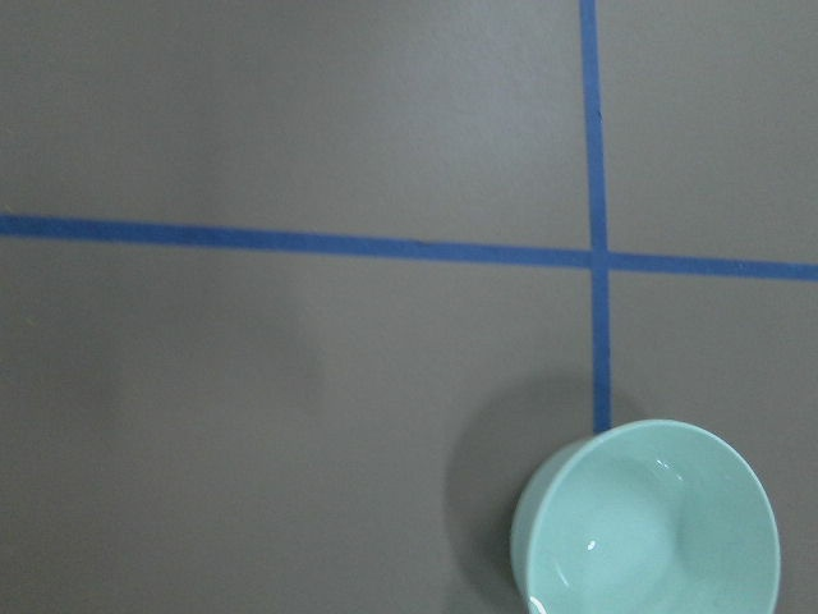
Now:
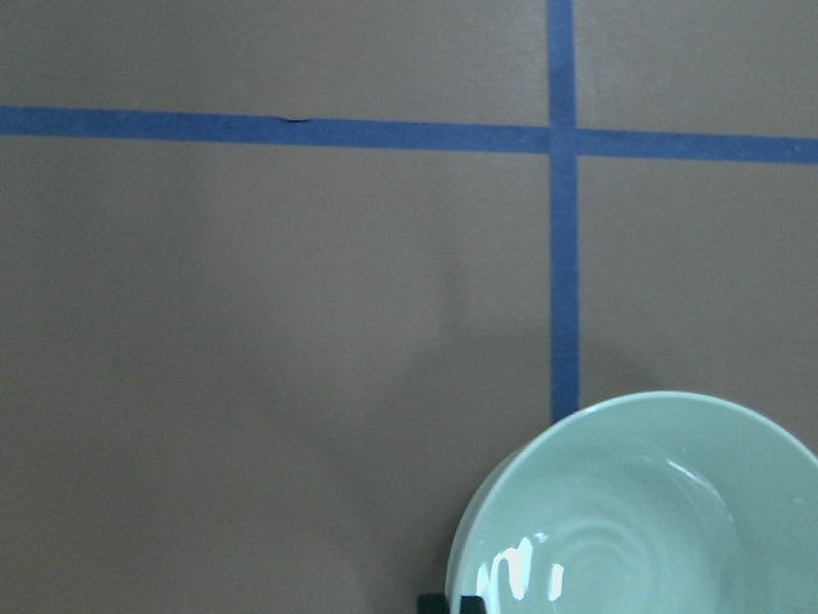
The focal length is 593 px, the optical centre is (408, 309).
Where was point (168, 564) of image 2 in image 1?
[349, 554]
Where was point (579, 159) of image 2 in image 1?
[609, 272]
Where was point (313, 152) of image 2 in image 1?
[438, 265]
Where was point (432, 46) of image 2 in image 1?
[515, 192]
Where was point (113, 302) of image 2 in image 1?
[306, 371]
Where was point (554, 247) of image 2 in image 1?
[594, 332]
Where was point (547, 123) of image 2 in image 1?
[589, 248]
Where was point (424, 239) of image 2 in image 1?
[512, 327]
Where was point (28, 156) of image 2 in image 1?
[241, 265]
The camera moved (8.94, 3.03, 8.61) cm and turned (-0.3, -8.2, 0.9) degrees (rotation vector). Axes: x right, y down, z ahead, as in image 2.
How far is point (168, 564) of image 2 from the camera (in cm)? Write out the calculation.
In image 1: (349, 554)
Lens distortion: small
Corrected for the turn = (349, 554) rotated by (0.3, 8.2, -0.9) degrees = (438, 550)
Disparity in x = 438 - 168 = 270 px
Pixels from centre = 438 - 408 = 30 px
Depth = (focal length · move right - pixels from centre · move ahead) / disparity = (593 · 8.94 - 30 · 8.61) / 270 = (5301.42 - 258.3) / 270 = 5043.12 / 270 = 18.7 cm
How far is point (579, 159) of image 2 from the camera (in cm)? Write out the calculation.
In image 1: (609, 272)
Lens distortion: small
Corrected for the turn = (609, 272) rotated by (0.3, 8.2, -0.9) degrees = (709, 262)
Disparity in x = 709 - 579 = 130 px
Pixels from centre = 709 - 408 = 301 px
Depth = (focal length · move right - pixels from centre · move ahead) / disparity = (593 · 8.94 - 301 · 8.61) / 130 = (5301.42 - 2591.61) / 130 = 2709.81 / 130 = 20.8 cm
